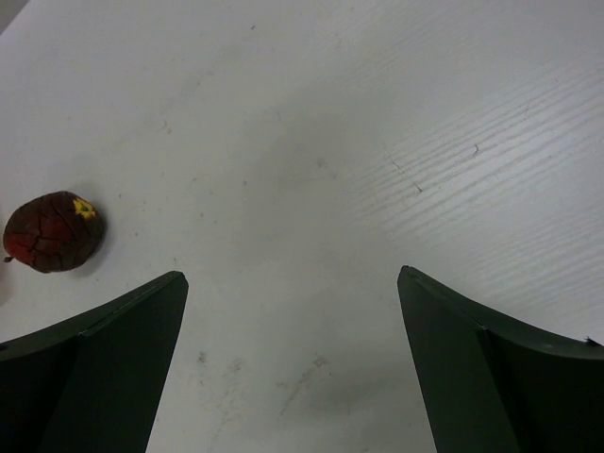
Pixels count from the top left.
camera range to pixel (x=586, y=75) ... 0.188 metres
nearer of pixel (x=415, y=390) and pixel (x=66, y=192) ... pixel (x=415, y=390)
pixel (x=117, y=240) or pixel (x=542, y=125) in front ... pixel (x=542, y=125)
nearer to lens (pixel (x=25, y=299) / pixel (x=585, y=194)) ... pixel (x=585, y=194)
